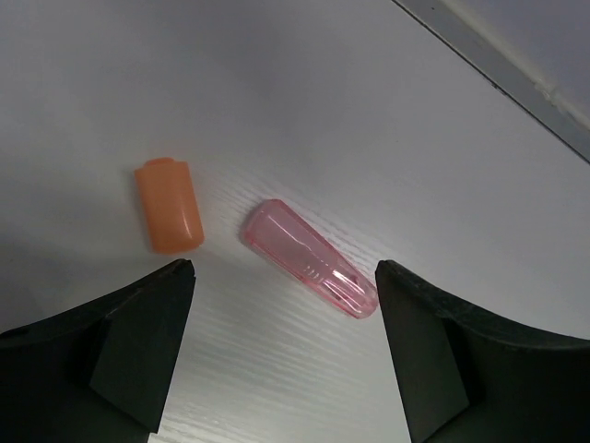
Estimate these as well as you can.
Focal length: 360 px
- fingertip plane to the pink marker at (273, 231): 0.030 metres.
